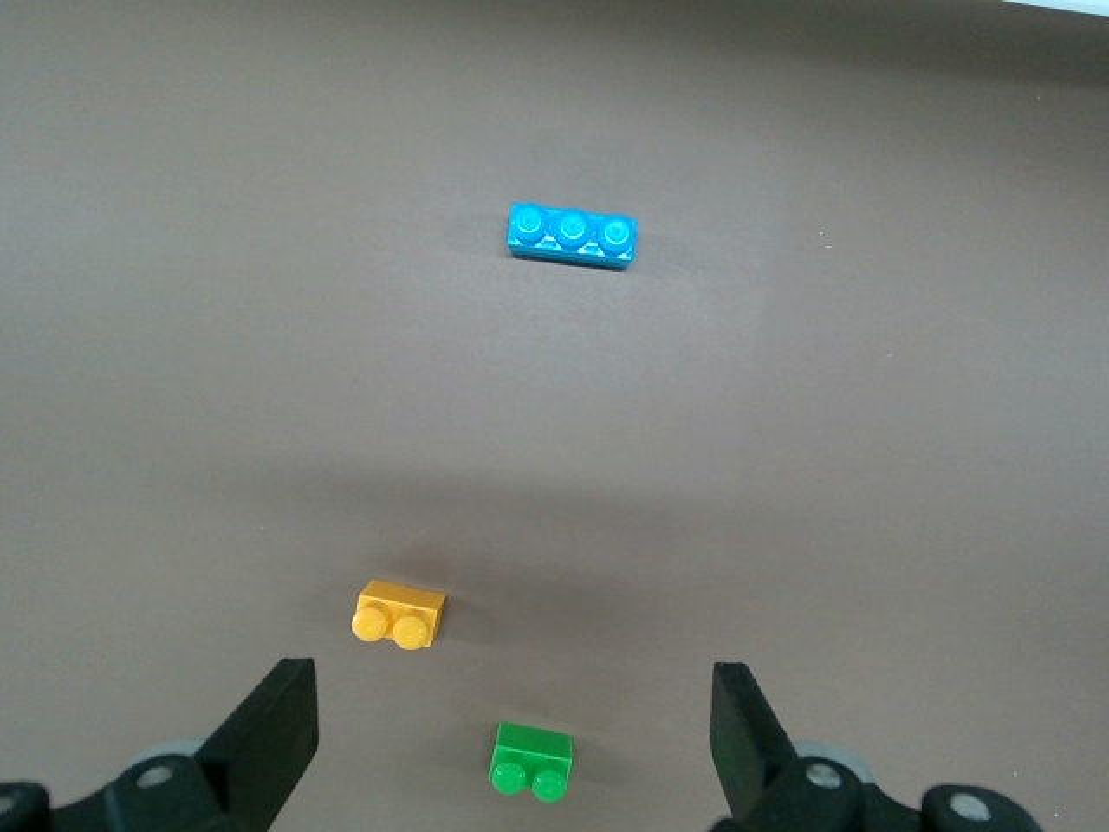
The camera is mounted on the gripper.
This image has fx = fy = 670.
> How far is the blue three-stud brick at (572, 233) from me, looking through this camera? Answer in a sentence.
The camera depth at the blue three-stud brick at (572, 233) is 48.5 cm.
> How far is the green brick at (532, 760) from me, looking through this camera? Answer in a sentence.
The camera depth at the green brick at (532, 760) is 53.0 cm.
> Does the width of the green brick at (532, 760) exceed 4 cm? Reply YES or NO.
YES.
